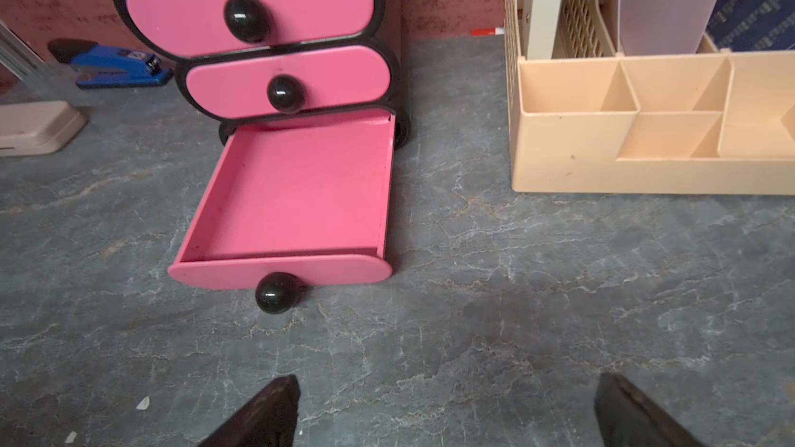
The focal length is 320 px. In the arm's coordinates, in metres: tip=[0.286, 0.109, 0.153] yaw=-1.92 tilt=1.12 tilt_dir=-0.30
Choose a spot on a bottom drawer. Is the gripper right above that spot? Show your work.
Bottom drawer: pixel (297, 191)
Where the gripper would land: (467, 440)
Error right in the picture: about -0.165 m
Error up in the picture: about 0.198 m
Picture right, in the arm's axes = (cos(yaw), sin(yaw)) = (cos(-1.92), sin(-1.92)) = (-0.342, -0.940)
Picture up, in the arm's axes = (-sin(yaw), cos(yaw)) = (0.940, -0.342)
Move = error right * picture right + error up * picture up = -0.165 * (-0.342, -0.940) + 0.198 * (0.940, -0.342) = (0.243, 0.087) m
Goal = tip + move = (0.286, 0.109) + (0.243, 0.087) = (0.529, 0.196) m
Length of the move = sqrt(0.243^2 + 0.087^2) = 0.258 m
Lined up (within 0.02 m)? 0.258 >= 0.02, so no
